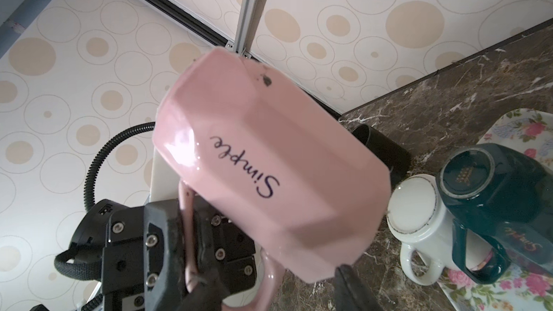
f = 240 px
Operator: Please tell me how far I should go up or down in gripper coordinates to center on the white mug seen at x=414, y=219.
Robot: You'd move 10.9 cm down.
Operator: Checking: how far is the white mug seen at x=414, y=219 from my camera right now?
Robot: I'd estimate 27.2 cm.
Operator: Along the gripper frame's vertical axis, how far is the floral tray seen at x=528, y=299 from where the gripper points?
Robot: 13.3 cm down.
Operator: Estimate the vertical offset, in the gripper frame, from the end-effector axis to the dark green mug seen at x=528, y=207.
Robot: You'd move 3.5 cm down.
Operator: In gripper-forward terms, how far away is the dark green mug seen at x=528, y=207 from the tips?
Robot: Close to 7.6 cm.
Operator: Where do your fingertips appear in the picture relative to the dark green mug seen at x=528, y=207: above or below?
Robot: In the picture, the fingertips are below the dark green mug seen at x=528, y=207.
